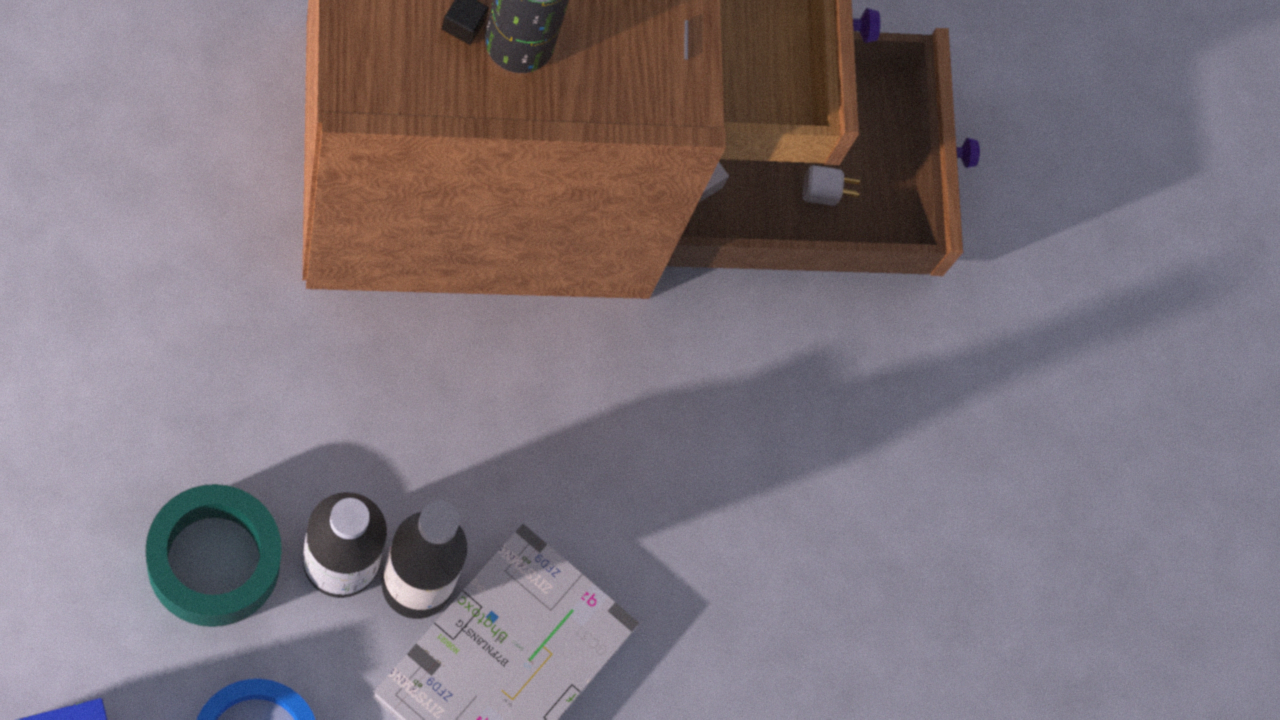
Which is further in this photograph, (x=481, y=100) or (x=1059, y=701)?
(x=1059, y=701)

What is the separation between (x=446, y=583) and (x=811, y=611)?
35.0 cm

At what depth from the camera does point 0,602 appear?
206.6 cm

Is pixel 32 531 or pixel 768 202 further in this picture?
pixel 768 202

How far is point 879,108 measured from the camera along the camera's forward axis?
230.6cm

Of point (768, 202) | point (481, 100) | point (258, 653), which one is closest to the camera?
point (481, 100)

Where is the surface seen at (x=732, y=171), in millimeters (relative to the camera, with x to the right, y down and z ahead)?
(83, -170, 2264)

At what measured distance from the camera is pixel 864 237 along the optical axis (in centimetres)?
226.5

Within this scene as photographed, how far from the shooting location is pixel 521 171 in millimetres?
1934

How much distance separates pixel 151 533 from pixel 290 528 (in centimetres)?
12.4

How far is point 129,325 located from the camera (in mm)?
2152

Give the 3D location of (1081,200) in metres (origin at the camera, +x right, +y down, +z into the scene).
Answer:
(0.409, -0.148, 2.331)

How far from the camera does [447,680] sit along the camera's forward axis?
207.9cm

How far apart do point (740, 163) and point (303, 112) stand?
39.3 cm

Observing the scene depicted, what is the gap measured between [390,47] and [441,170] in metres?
0.107

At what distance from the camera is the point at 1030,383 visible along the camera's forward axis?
226.9cm

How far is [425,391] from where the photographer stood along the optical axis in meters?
2.177
